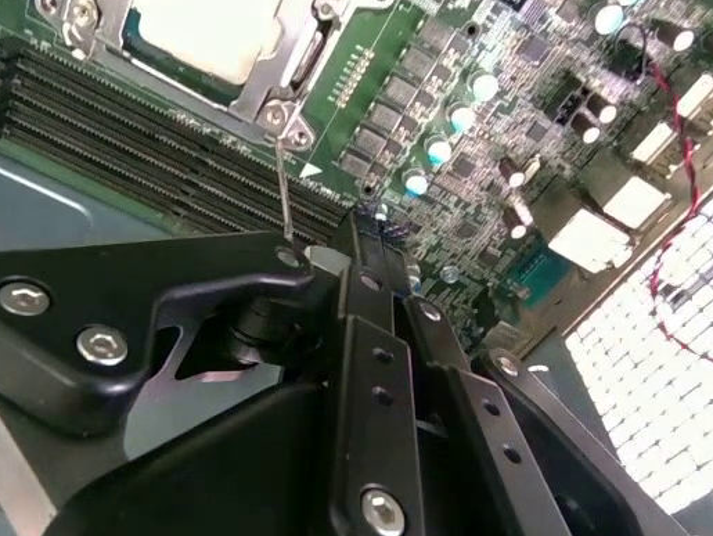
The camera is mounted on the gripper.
### How far back from the lens is the point at (353,394)?
3 in.

### I'd like to know the distance between the point at (353,394) and the point at (414,172).
Options: 5 in | 17 in | 10 in
5 in

### Looking at this photo, what's the depth of the point at (248,274)?
Options: 3 in | 1 in | 2 in | 4 in
4 in

### Is the point at (554,432) or the point at (414,172) the nearer one?
Options: the point at (414,172) | the point at (554,432)
the point at (554,432)

### Does the point at (706,112) fall at a range of less than 3 in from the camera?
Options: Yes | No
No

### How far away from the viewer does the point at (305,198) sit?
Options: 15 in | 8 in
8 in

